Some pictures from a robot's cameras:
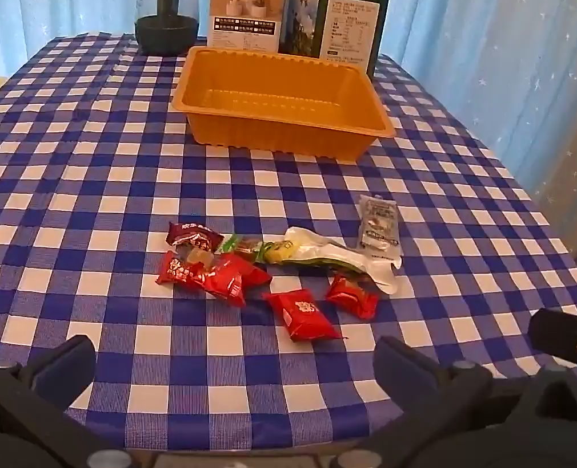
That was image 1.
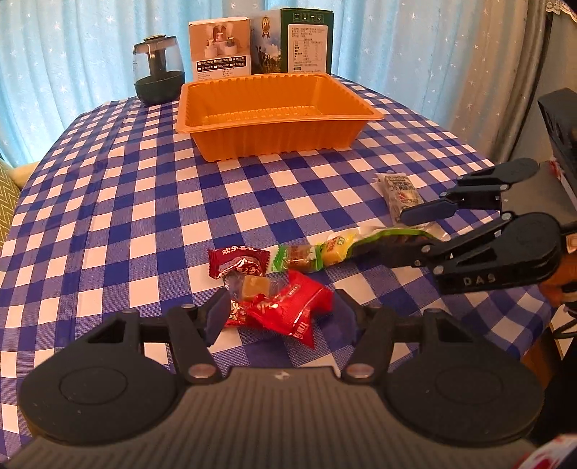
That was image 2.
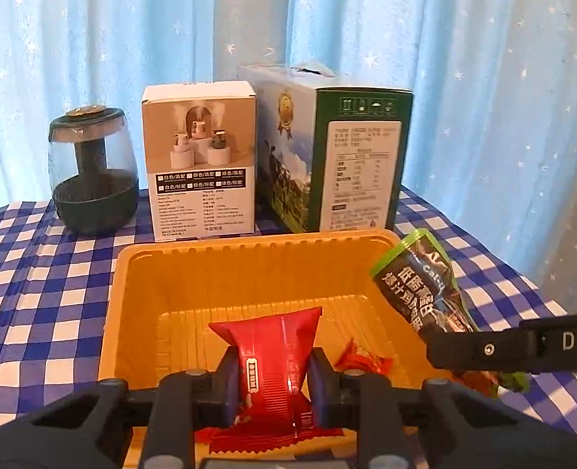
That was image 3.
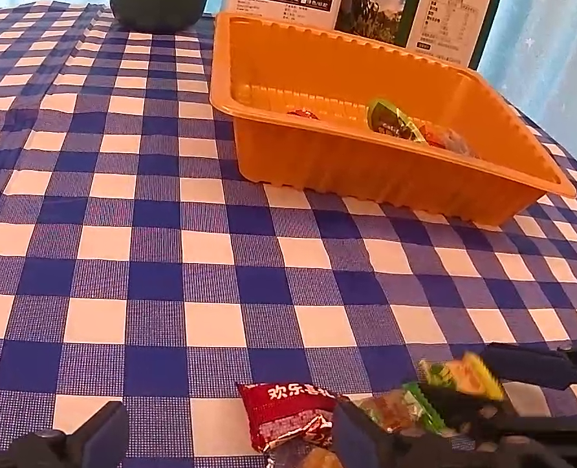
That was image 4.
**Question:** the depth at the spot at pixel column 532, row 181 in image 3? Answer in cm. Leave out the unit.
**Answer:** 78.0

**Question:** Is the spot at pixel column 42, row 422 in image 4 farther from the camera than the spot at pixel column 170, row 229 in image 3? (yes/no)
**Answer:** No

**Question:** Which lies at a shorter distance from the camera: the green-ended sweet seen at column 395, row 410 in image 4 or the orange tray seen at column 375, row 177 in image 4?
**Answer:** green-ended sweet

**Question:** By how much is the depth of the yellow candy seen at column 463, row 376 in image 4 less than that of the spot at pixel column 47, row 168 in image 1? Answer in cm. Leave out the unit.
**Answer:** 22.3

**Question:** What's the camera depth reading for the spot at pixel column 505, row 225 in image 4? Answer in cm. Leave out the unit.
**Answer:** 37.3

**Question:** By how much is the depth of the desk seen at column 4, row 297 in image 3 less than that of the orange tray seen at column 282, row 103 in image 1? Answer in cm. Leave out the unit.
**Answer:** 29.0

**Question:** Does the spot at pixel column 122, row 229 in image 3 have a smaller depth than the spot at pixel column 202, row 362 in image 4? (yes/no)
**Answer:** No

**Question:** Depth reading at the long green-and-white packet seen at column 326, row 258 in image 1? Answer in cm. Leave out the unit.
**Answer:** 38.0

